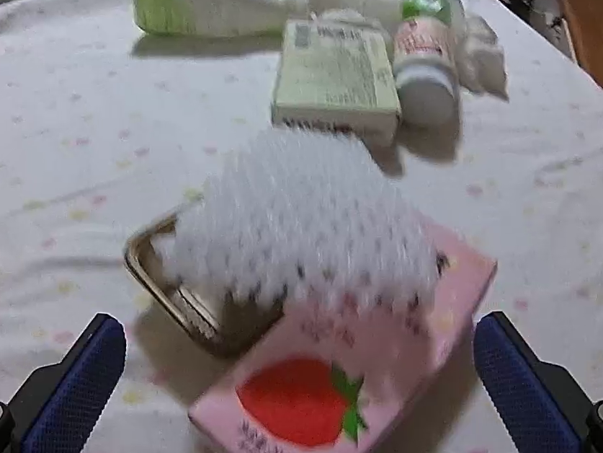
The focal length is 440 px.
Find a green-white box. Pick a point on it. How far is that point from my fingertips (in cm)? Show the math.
Where the fingertips would meet: at (292, 315), depth ~ 13.1 cm
Green-white box: at (338, 72), depth ~ 27.5 cm
Ahead = object depth - fingertip depth = 27.5 - 13.1 = 14.4 cm
Right of the fingertips ~ 2.9 cm
Down from the fingertips ~ -11.7 cm
Straight-line distance = sqrt(ahead**2 + right**2 + down**2) = sqrt(14.4**2 + 2.9**2 + (-11.7)**2) = 18.8 cm
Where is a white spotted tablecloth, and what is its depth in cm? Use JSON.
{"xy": [81, 130], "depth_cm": 28.4}
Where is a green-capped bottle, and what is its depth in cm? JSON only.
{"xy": [212, 10], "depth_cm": 34.7}
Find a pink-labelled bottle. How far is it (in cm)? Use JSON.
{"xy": [423, 50], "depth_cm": 27.2}
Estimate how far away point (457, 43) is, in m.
0.316
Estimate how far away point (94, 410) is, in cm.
8.7
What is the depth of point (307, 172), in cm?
17.9
